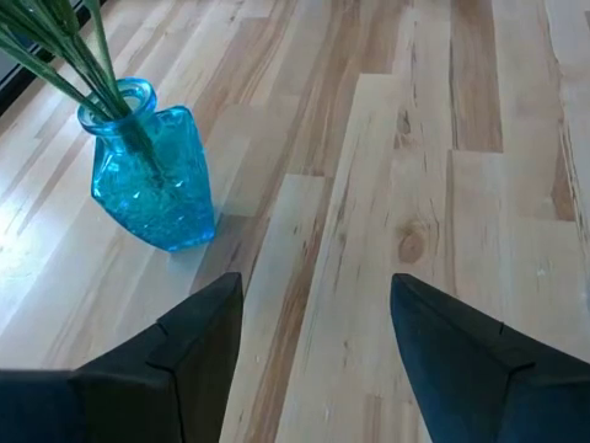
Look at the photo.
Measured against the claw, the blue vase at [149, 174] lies left.
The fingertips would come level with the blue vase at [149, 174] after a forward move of 15.1cm.
